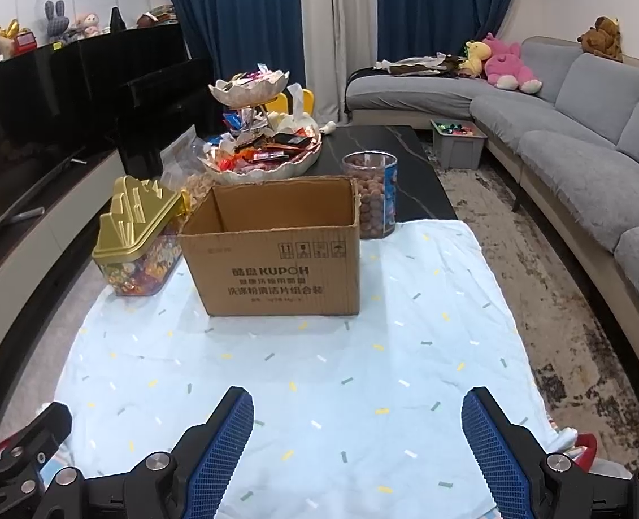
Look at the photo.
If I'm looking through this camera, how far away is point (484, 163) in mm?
1852 mm.
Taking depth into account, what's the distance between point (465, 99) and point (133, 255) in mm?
1958 mm.
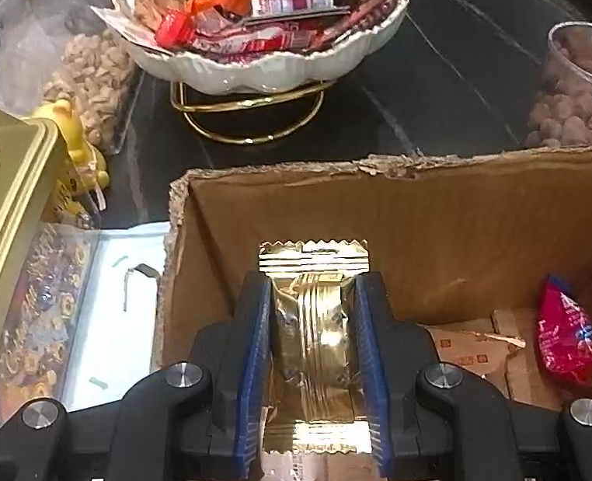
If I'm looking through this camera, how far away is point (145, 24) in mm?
365 mm.
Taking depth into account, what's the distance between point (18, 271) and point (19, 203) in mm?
40 mm.
